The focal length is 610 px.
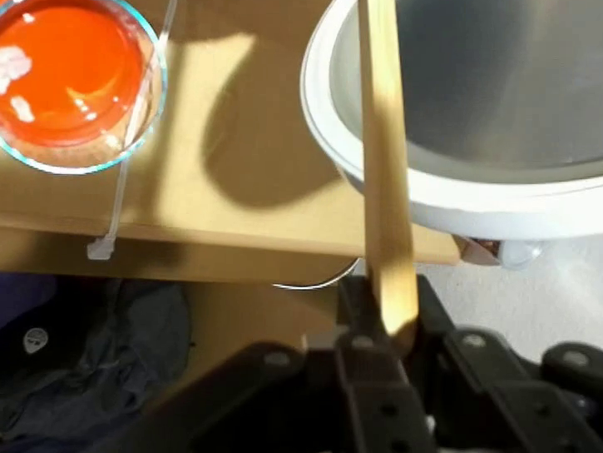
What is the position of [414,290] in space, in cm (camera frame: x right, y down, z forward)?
(2.7, 1.6, 14.9)

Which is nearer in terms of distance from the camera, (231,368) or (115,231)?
(231,368)

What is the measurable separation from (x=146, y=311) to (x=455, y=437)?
96.1cm

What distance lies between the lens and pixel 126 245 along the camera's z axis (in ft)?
2.53

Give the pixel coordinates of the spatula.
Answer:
(385, 139)

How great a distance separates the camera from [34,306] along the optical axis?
88.2 centimetres

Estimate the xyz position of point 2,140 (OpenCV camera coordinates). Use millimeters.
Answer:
(-267, -77, 536)

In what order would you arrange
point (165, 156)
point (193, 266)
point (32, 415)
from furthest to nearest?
point (32, 415), point (193, 266), point (165, 156)

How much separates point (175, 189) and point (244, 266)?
26.9cm

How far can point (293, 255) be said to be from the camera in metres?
0.94

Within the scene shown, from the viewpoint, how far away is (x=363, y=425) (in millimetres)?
93

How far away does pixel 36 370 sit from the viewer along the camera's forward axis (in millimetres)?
905

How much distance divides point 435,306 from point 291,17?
57.6 centimetres

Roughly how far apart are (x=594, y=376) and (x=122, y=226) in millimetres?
604

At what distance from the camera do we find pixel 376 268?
15.3 centimetres

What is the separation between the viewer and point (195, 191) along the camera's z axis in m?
0.70

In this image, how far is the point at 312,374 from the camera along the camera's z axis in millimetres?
123

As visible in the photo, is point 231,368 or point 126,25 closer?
point 231,368
